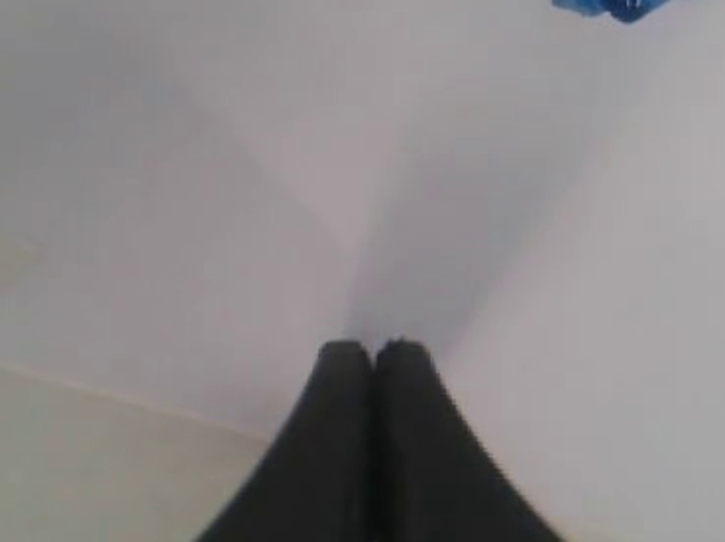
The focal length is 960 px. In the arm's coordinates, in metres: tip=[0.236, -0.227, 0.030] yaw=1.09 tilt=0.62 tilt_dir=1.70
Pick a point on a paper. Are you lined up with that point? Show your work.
Paper: at (223, 120)
Where the gripper would land if lowered vertically: (330, 394)
Gap right in the picture ≈ -0.016 m
Gap up in the picture ≈ 0.036 m
Picture right, in the arm's axes = (cos(yaw), sin(yaw)) = (cos(1.09), sin(1.09)) = (0.462, 0.887)
Picture up, in the arm's axes = (-sin(yaw), cos(yaw)) = (-0.887, 0.462)
Move = gap right · picture right + gap up · picture up = -0.016 · (0.462, 0.887) + 0.036 · (-0.887, 0.462) = (-0.039, 0.002) m
Target = tip + move = (0.236, -0.227) + (-0.039, 0.002) = (0.197, -0.225) m
Length of the move = √((-0.039)² + 0.002²) = 0.039 m
Lined up (within 0.02 m)? 0.039 ≥ 0.02, so no
